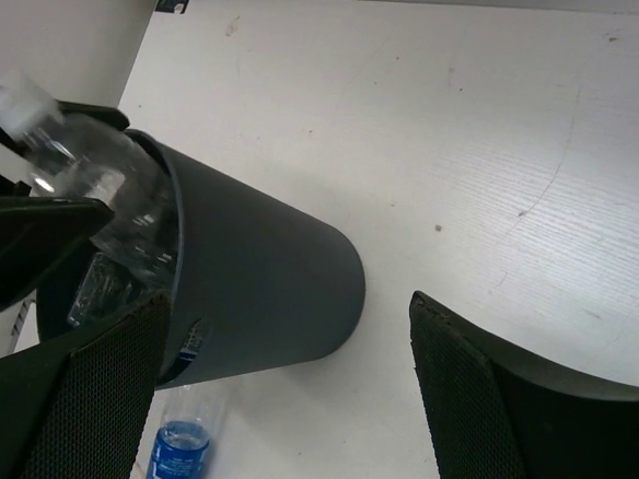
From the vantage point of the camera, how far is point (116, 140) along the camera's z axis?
0.266 meters

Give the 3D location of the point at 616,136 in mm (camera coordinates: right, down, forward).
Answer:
(234, -81, 343)

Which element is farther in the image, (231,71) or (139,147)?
(231,71)

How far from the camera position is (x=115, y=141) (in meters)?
0.266

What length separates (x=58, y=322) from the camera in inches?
13.54

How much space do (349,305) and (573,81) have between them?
27.7 centimetres

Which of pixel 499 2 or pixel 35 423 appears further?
pixel 499 2

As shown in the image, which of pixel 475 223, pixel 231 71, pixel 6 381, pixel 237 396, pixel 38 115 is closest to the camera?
pixel 6 381

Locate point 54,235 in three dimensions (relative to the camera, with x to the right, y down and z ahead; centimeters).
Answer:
(-13.9, -0.2, 22.0)

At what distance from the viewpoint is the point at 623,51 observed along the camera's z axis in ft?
1.155

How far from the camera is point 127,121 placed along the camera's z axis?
11.22 inches

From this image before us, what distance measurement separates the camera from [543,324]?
347 mm

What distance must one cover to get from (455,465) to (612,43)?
393 millimetres

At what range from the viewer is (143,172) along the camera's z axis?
267mm

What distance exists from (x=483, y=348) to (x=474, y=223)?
0.321 m

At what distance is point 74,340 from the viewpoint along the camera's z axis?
0.095m

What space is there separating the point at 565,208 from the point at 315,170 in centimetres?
26.7

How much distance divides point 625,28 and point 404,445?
40.1cm

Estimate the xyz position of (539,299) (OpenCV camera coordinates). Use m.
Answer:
(0.181, 0.049, 0.353)

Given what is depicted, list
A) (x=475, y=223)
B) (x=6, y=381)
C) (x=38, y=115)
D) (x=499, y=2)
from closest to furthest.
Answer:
(x=6, y=381)
(x=38, y=115)
(x=475, y=223)
(x=499, y=2)

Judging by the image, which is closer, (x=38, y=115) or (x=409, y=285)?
(x=38, y=115)

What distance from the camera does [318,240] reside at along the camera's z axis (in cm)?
38.9
